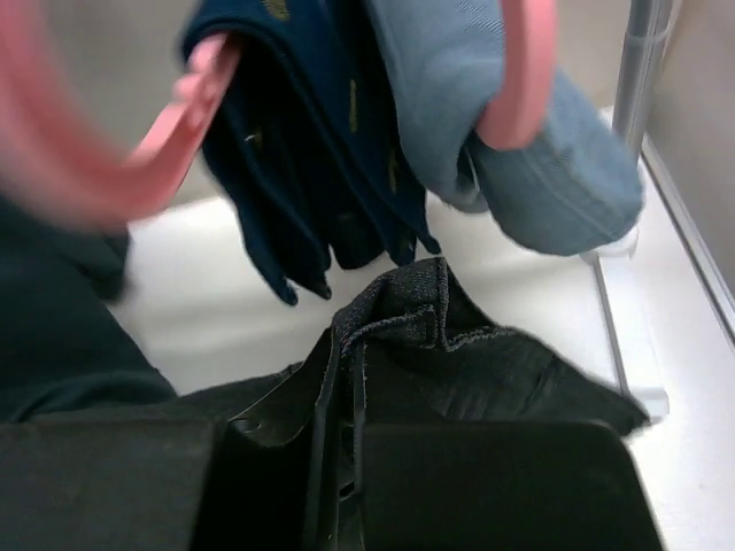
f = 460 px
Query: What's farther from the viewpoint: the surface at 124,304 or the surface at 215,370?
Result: the surface at 124,304
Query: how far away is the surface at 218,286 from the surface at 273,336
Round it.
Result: 12 cm
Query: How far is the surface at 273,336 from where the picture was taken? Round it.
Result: 55 cm
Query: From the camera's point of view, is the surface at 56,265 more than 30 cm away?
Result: yes
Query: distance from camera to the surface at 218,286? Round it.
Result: 61 cm
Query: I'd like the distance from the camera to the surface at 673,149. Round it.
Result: 52 cm
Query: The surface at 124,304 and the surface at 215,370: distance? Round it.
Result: 20 cm
